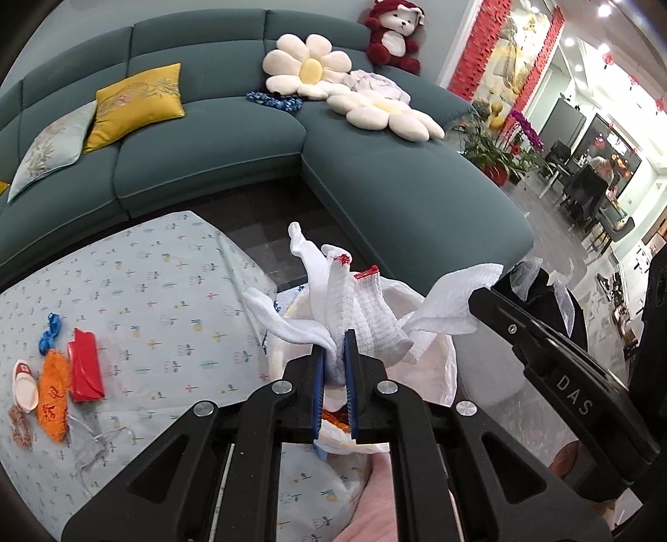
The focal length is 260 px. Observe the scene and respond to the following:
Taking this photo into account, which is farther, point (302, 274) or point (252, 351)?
point (302, 274)

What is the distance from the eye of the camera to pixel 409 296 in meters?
0.379

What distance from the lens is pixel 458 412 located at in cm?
6.1

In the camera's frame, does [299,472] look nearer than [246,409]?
No

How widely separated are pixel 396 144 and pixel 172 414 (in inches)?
36.99

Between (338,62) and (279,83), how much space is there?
1.291 feet

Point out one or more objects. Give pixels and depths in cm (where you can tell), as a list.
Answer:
- floral cloth (146, 292): 30.9 cm
- tissue (455, 304): 15.5 cm
- teal sofa (375, 188): 66.7 cm
- orange pouch (54, 405)
- red packet (86, 365)
- blue scrap (50, 334)

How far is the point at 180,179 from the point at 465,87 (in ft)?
6.146

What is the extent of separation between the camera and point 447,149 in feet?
3.116

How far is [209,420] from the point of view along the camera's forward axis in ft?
0.202

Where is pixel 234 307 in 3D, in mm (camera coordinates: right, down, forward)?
(-138, 50, 334)

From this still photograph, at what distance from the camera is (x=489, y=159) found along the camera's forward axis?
1.373m

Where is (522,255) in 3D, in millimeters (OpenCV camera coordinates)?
(713, -61, 787)

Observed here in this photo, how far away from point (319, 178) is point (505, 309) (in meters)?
0.766

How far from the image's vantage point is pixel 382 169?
705 mm

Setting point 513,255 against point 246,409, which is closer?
point 246,409

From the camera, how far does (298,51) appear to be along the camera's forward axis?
3.081 ft

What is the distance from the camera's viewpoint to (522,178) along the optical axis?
1.327m
